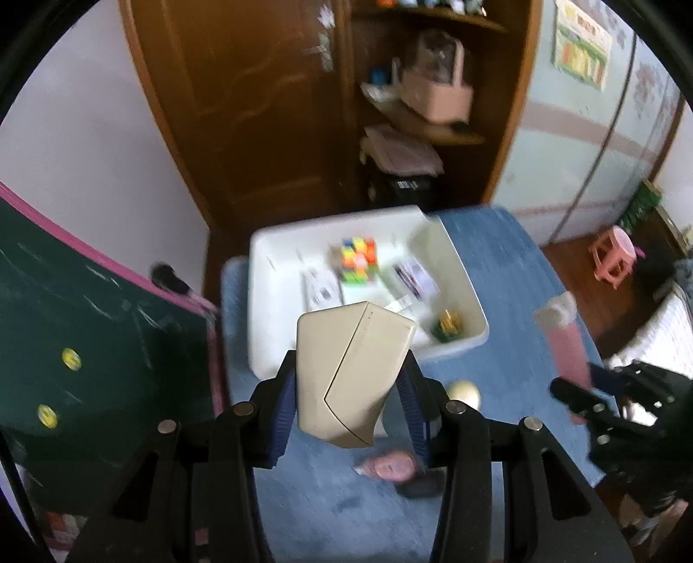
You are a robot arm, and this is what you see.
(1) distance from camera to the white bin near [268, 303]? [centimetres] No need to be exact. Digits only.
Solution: 42
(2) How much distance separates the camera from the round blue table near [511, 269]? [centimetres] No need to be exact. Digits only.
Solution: 46
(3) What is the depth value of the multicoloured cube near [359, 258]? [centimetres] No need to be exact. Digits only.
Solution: 42
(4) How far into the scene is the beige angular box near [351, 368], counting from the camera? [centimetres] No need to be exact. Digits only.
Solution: 10
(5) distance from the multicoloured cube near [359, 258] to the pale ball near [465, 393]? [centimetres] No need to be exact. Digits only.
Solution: 26
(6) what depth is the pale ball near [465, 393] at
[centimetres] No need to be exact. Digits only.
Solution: 33
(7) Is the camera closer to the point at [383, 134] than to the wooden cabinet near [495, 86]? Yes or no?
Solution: no
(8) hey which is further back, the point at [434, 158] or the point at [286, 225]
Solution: point at [286, 225]
